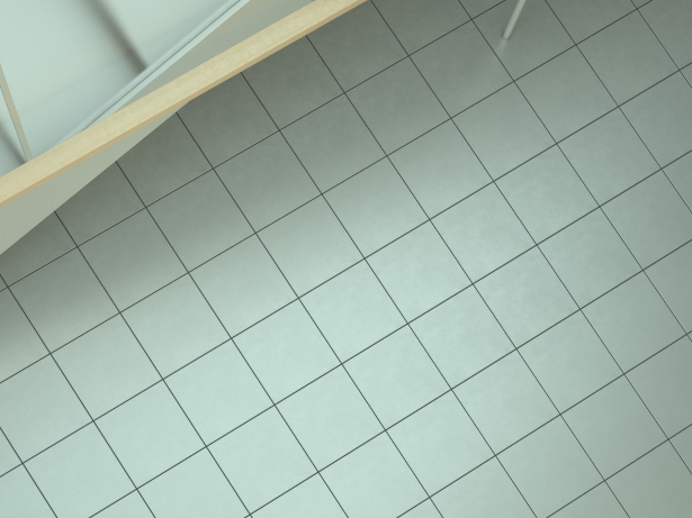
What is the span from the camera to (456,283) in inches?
164

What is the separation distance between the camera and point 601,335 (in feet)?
13.6

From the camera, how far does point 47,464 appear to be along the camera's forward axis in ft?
11.9

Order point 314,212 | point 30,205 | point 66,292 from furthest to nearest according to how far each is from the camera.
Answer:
point 314,212, point 66,292, point 30,205

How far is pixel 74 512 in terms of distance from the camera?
140 inches

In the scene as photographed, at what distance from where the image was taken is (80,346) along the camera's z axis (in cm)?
385

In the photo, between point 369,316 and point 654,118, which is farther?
point 654,118

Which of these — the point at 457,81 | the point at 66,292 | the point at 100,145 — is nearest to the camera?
the point at 100,145

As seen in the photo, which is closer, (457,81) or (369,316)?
(369,316)

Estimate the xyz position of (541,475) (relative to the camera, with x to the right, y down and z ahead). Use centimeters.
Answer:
(80, 84, 387)

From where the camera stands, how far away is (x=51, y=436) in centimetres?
368

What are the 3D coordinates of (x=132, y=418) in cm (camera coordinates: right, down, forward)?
(-84, 59, 375)

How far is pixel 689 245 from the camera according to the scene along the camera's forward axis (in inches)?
172

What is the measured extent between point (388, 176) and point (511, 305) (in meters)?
0.73

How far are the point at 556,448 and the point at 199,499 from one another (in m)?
1.46

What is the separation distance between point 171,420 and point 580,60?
7.65ft

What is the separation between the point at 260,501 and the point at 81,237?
129cm

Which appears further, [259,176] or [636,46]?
[636,46]

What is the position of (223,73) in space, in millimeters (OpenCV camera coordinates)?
(-398, -560, 3404)

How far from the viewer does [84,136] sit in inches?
128

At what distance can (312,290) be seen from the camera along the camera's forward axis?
4074mm

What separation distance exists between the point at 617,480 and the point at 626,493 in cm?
7

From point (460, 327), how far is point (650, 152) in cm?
114
